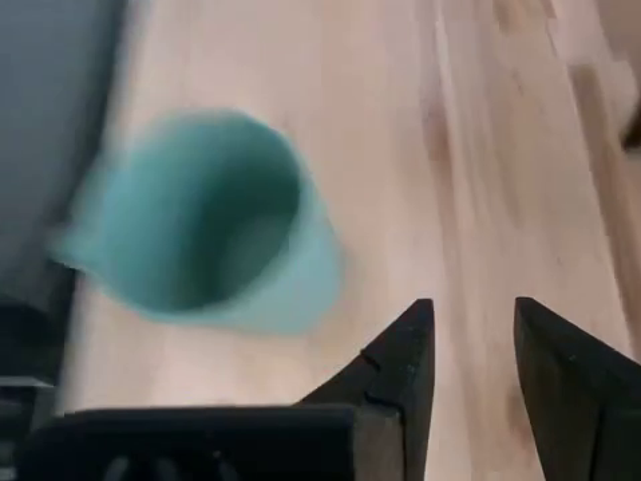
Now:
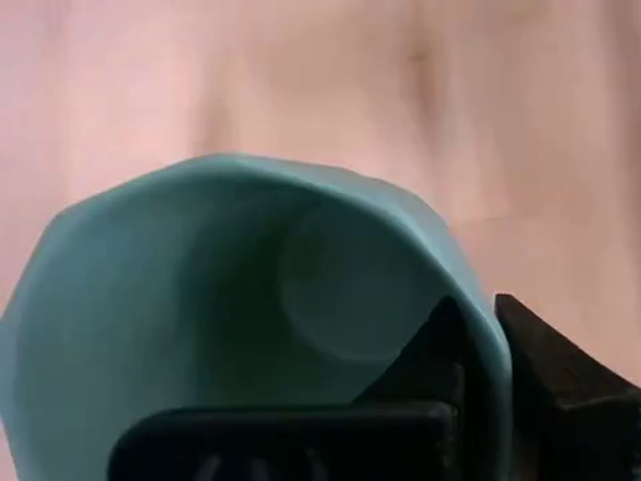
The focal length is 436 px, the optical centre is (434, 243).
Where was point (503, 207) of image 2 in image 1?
[496, 234]
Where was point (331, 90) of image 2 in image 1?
[379, 161]
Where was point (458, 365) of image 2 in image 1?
on the gripper
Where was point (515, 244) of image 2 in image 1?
[505, 260]
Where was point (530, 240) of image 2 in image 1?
[516, 257]
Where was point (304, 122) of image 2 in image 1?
[360, 181]
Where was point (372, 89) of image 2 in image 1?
[406, 160]
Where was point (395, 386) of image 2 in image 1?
on the gripper
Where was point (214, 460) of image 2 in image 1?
on the gripper
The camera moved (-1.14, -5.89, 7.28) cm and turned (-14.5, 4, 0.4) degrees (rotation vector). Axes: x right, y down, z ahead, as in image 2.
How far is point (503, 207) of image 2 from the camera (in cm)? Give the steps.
Match in image 1: (496, 234)
Lens distortion: small
Without the rotation = (496, 234) rotated by (14.5, -4, -0.4) degrees = (466, 121)
Disparity in y = 121 − 207 = -86 px
Pixels from centre = 121 − 243 = -122 px
Depth = (focal length × move down − pixels from centre × move ahead) / disparity = (436 × (-5.89) − (-122) × 7.28) / (-86) = (-2568.04 − (-888.16)) / (-86) = -1679.88 / (-86) = 19.5 cm
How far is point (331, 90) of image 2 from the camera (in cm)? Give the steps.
Match in image 1: (379, 161)
Lens distortion: small
Without the rotation = (379, 161) rotated by (14.5, -4, -0.4) degrees = (340, 37)
Disparity in y = 37 − 90 = -53 px
Pixels from centre = 37 − 243 = -206 px
Depth = (focal length × move down − pixels from centre × move ahead) / disparity = (436 × (-5.89) − (-206) × 7.28) / (-53) = (-2568.04 − (-1499.68)) / (-53) = -1068.36 / (-53) = 20.2 cm
